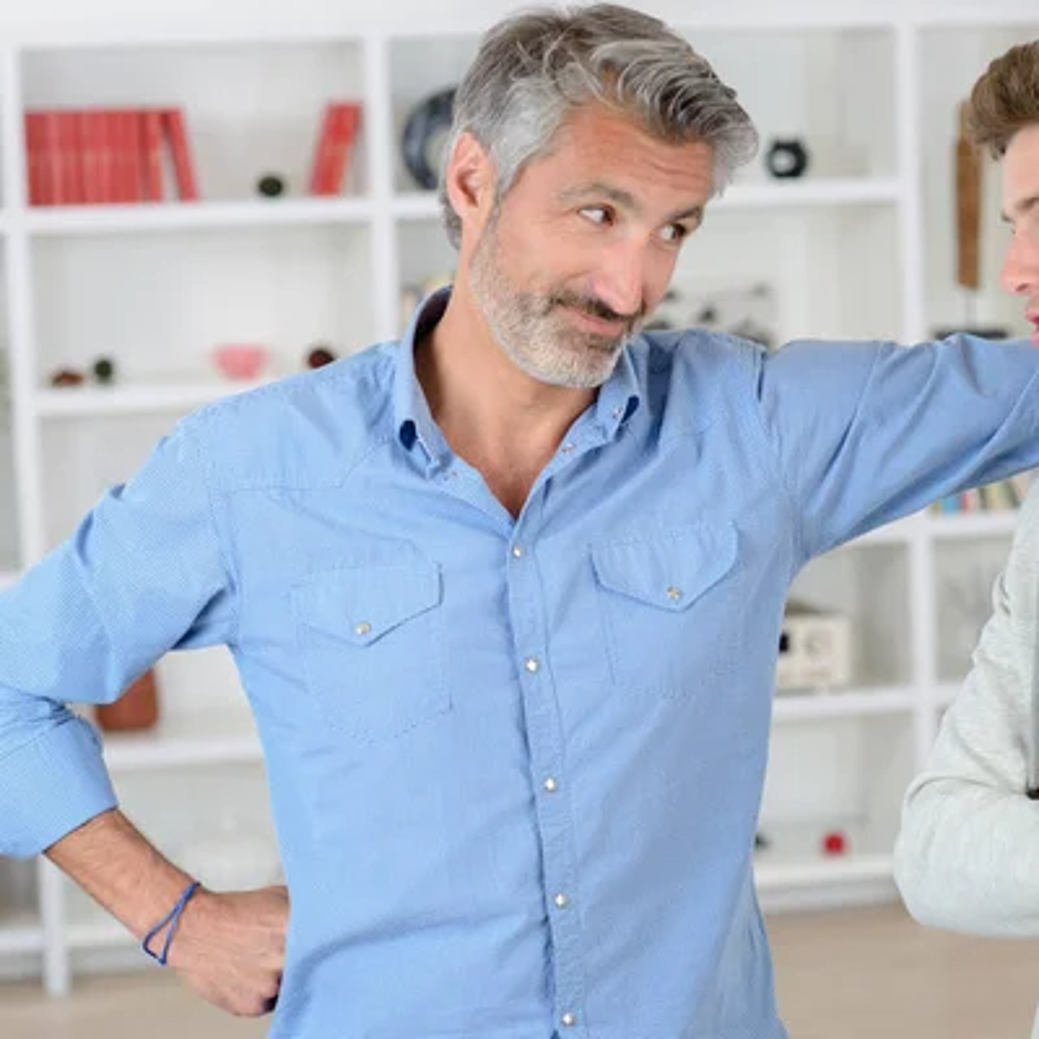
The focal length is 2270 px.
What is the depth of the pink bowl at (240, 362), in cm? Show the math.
Edges: (211, 356), (269, 356)
Physical size ≈ 13.9 cm
Size in pixels = 269 − 211 = 58 px
Distance from the camera = focal length × physical size / size in pixels = 2270 × 13.9 / 58 = 544.0 cm
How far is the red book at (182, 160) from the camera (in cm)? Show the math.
Edges: (170, 107), (189, 201)
Physical size ≈ 22.7 cm
Size in pixels = √((189 − 170)² + (201 − 107)²) = 96 px
Distance from the camera = focal length × physical size / size in pixels = 2270 × 22.7 / 96 = 536.8 cm
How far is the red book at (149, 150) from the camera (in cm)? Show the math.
Edges: (149, 110), (152, 201)
Physical size ≈ 21.5 cm
Size in pixels = √((152 − 149)² + (201 − 110)²) = 91 px
Distance from the camera = focal length × physical size / size in pixels = 2270 × 21.5 / 91 = 536.3 cm
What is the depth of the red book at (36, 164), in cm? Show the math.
Edges: (35, 111), (40, 205)
Physical size ≈ 21.9 cm
Size in pixels = √((40 − 35)² + (205 − 111)²) = 94 px
Distance from the camera = focal length × physical size / size in pixels = 2270 × 21.9 / 94 = 528.9 cm
